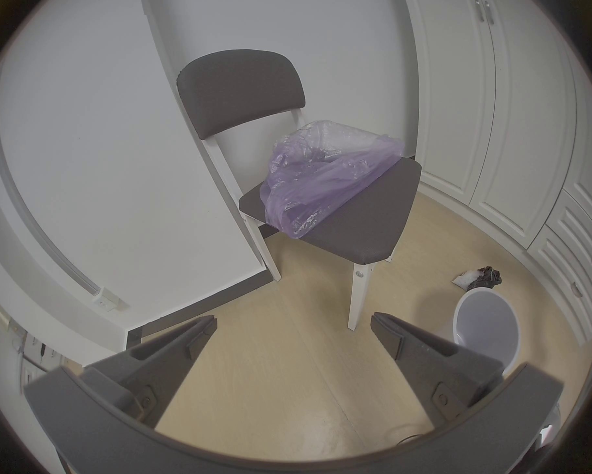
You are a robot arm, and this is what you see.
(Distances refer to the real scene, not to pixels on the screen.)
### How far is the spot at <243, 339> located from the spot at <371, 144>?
767 millimetres

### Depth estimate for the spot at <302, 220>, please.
265 millimetres

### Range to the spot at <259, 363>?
501 millimetres

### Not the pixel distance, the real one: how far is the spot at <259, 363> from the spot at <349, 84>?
1275 millimetres

